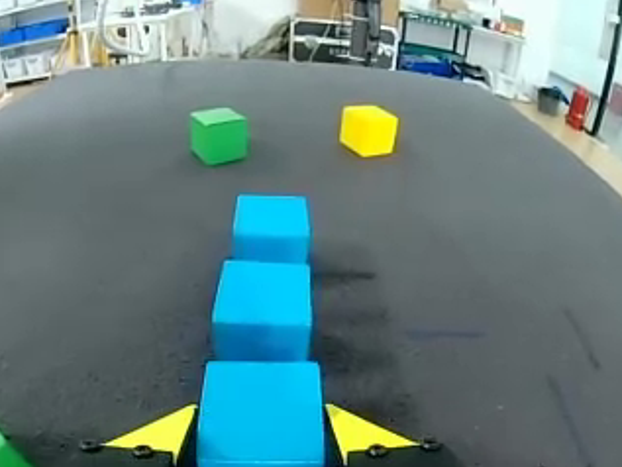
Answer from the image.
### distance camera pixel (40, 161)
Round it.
0.27 meters.

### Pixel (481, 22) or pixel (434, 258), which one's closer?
Pixel (434, 258).

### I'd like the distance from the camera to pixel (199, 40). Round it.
3.59 meters.

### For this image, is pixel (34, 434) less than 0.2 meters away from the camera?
Yep.

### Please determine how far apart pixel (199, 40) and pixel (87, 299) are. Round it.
4.04 meters.

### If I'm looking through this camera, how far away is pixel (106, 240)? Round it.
0.19 meters.

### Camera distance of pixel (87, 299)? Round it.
0.16 meters.

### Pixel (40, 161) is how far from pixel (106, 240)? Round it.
0.14 meters.

